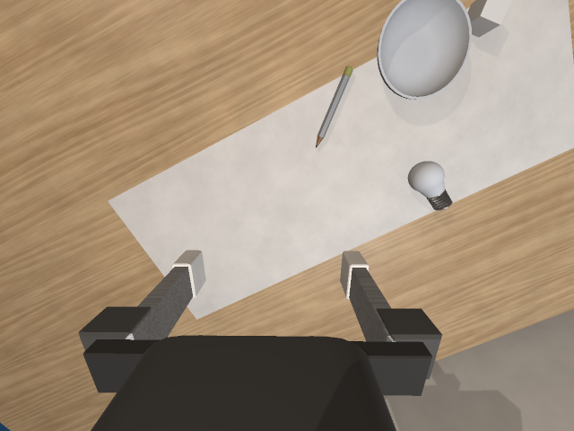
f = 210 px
Q1. Relative to my gripper, is the bulb at x=430, y=183 on the left or the right? Answer in JSON.
A1. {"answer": "right"}

Q2. Please state the horizontal and vertical adjustment that aligns the gripper's axis with the spot at x=191, y=49. (in cm) Answer in JSON. Positive means right and down.
A2. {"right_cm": -11.6, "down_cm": -18.7}

Q3. Which way must you shift to be aligned with the bowl at x=423, y=47: left or right? Answer in JSON.
A3. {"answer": "right"}

